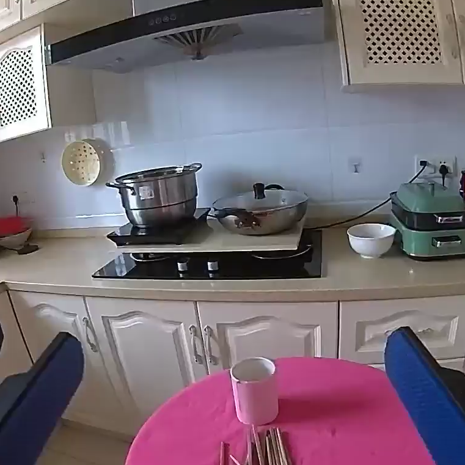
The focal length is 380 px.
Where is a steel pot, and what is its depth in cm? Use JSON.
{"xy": [267, 212], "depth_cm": 113.0}
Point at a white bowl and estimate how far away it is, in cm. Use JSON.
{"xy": [369, 239], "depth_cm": 107.2}
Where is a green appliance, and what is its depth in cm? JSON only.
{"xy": [431, 217], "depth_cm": 98.1}
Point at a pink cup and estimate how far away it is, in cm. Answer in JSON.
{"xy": [254, 377], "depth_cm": 66.1}
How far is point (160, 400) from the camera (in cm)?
123.6
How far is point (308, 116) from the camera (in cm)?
140.4
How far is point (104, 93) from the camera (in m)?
1.568
